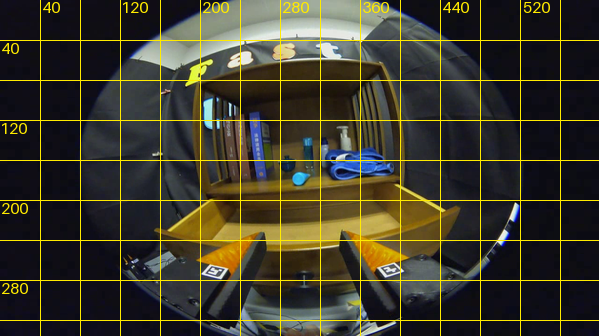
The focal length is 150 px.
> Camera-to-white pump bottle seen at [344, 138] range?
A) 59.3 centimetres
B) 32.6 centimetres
A
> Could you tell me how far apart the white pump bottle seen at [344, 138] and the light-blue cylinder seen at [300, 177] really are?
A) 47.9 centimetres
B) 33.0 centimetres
B
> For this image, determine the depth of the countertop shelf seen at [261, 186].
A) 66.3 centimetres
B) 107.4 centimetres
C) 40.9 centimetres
C
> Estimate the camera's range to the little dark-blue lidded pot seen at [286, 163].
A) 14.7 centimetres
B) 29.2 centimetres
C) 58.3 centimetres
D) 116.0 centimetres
C
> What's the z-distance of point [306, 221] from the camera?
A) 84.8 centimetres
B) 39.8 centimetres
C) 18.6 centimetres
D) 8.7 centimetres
B
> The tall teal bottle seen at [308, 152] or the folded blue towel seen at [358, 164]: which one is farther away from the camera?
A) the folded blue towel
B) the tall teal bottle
B
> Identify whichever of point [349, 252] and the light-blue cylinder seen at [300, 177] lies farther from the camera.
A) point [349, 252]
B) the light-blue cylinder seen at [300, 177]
B
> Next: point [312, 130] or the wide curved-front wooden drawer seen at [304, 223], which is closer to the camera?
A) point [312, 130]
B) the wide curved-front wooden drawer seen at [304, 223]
B
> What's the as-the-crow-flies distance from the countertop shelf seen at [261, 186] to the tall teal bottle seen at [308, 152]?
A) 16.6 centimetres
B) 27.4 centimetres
B
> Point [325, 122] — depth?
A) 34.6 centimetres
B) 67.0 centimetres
B
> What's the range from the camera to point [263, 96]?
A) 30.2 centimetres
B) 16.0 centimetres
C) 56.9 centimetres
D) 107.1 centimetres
C
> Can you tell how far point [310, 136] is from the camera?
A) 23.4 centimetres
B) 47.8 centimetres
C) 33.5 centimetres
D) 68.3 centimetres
D
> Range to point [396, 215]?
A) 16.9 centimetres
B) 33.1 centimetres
B
